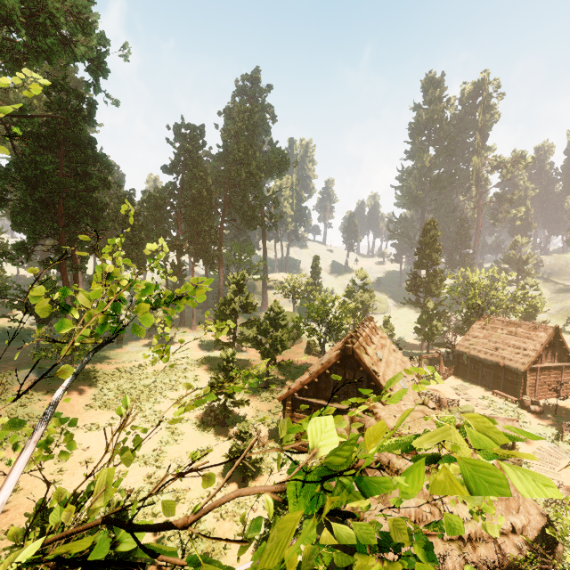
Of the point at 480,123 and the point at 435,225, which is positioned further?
the point at 480,123

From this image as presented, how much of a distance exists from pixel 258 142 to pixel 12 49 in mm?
46546

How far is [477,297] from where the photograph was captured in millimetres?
37688

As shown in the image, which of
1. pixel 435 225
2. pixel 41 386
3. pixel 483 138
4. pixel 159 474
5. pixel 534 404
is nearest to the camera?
pixel 159 474

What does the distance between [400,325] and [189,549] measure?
6613cm

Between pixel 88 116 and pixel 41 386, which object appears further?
pixel 88 116

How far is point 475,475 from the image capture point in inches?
59.0

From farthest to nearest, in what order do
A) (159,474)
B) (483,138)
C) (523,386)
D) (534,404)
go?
1. (483,138)
2. (523,386)
3. (534,404)
4. (159,474)

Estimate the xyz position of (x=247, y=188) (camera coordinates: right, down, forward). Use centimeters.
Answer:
(-752, -1919, 5659)

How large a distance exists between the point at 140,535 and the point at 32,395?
29.3 meters

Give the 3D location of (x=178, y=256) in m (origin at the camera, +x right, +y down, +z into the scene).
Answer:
(-18.94, -5.15, 50.72)

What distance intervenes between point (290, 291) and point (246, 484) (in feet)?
134

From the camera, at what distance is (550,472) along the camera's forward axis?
1870cm

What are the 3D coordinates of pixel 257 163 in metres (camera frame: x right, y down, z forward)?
(-5.22, -23.37, 54.78)

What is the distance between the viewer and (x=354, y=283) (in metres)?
52.7

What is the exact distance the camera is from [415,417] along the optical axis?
12.3m

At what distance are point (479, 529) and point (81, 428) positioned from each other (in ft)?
79.2

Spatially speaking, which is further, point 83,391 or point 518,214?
point 518,214

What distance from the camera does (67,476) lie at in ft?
53.5

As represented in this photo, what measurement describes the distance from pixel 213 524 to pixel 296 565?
46.4 feet

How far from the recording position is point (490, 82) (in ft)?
249

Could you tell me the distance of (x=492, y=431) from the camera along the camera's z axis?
6.21 ft

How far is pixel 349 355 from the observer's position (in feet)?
60.1
